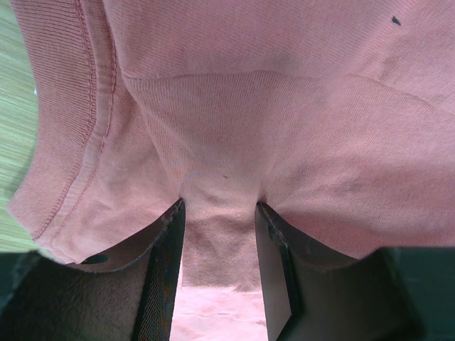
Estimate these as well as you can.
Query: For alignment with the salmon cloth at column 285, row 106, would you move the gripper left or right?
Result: Right
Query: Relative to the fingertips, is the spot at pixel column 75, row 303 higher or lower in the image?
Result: Lower
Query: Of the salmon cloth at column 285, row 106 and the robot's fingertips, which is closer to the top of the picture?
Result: The salmon cloth at column 285, row 106
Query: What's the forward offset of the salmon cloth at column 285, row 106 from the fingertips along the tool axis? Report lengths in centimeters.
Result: Approximately 0.6 centimeters
